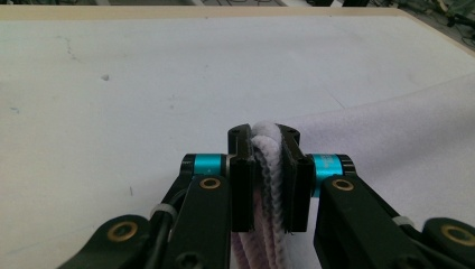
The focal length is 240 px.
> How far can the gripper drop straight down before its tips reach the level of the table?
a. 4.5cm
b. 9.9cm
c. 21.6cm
a. 4.5cm
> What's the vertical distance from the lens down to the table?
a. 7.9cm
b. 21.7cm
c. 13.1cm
c. 13.1cm
